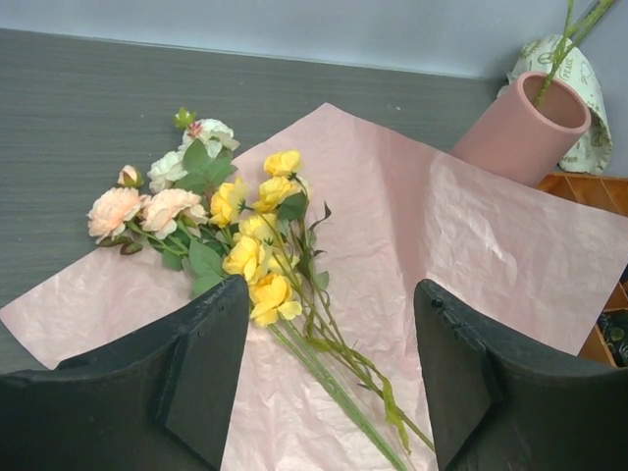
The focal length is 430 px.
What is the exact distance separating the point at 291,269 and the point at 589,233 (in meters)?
0.322

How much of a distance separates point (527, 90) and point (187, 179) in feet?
1.323

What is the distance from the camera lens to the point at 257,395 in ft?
1.497

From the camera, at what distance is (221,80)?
27.57 inches

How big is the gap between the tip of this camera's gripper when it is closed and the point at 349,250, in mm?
441

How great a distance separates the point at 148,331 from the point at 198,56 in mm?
714

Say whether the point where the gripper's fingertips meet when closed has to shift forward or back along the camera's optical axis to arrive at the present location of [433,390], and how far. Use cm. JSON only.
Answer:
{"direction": "back", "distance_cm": 3.2}

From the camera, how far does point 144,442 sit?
0.234 feet

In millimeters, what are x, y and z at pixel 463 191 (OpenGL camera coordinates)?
(176, 51, -489)

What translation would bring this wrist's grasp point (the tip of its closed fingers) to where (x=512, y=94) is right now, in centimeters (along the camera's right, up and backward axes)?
(19.4, 16.0, -26.4)

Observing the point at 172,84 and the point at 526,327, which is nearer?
the point at 526,327

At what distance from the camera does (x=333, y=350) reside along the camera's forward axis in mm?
495

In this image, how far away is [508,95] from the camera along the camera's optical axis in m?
0.420

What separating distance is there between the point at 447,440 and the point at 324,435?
15.40 inches

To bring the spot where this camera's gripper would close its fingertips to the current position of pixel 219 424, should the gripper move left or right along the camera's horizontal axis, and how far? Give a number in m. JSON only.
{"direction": "left", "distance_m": 0.031}

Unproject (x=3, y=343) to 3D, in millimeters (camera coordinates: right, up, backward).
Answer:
(-310, -109, -436)

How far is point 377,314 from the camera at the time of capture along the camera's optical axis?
0.552 m

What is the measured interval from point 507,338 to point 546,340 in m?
0.439

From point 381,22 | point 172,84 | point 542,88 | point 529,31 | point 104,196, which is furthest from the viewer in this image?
point 529,31

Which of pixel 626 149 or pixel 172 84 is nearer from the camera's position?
pixel 172 84

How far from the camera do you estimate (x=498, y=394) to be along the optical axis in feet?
0.231

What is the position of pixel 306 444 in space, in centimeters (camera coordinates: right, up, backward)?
(-0.7, -22.2, -44.6)

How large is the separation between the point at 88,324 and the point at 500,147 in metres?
0.474

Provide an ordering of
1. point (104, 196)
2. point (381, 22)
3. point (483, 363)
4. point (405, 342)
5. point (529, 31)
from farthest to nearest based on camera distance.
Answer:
point (529, 31) → point (381, 22) → point (405, 342) → point (104, 196) → point (483, 363)

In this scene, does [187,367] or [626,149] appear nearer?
[187,367]

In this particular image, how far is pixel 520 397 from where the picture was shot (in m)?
0.062

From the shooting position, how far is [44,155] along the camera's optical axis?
554mm
